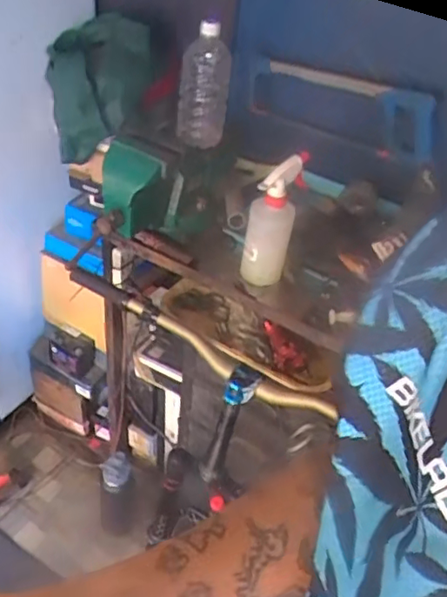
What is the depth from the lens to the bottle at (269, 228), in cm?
96.8
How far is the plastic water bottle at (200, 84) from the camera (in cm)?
102.3
